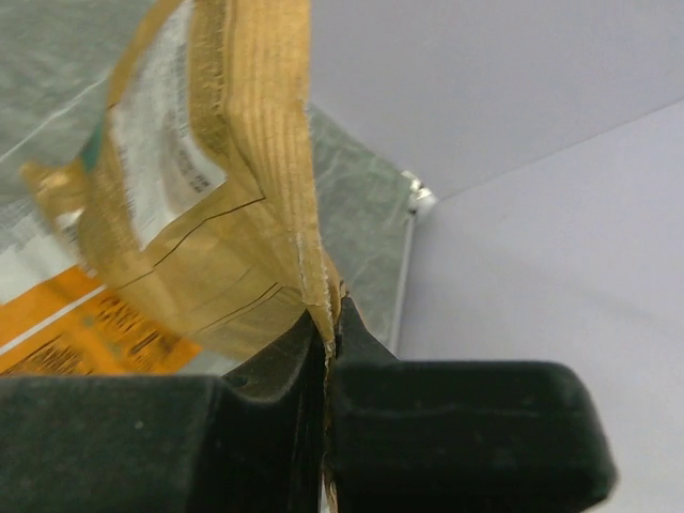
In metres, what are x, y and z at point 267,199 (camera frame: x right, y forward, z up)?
(-0.020, 0.101, 0.013)

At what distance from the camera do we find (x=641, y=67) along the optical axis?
1.160 feet

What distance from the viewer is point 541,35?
1.154 ft

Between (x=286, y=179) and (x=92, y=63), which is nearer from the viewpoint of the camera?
(x=286, y=179)

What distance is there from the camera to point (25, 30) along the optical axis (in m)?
0.32

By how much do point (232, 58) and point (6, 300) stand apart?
0.804ft

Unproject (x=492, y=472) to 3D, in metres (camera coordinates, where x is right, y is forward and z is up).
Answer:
(0.010, 0.028, -0.015)

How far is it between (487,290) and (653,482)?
0.22 m

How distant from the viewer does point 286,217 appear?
0.10m

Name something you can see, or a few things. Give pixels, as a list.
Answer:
- tan packet [214,193]

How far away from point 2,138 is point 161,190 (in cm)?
25.1

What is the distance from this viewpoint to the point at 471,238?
50.6cm

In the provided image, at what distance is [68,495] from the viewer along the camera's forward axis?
0.03 m

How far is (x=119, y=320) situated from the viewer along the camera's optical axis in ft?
0.94

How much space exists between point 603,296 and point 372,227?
24.9 centimetres

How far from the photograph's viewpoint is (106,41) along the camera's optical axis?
35.9 centimetres

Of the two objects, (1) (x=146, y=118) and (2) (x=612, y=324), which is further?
(2) (x=612, y=324)

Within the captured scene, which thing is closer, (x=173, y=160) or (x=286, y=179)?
(x=286, y=179)
